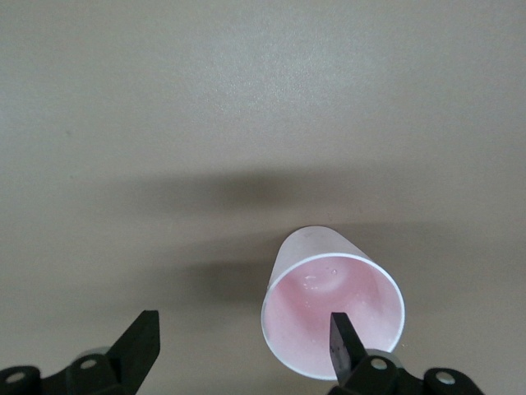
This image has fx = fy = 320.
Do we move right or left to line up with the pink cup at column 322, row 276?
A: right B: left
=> A
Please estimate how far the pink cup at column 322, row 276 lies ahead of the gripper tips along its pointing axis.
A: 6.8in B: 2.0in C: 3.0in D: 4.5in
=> C
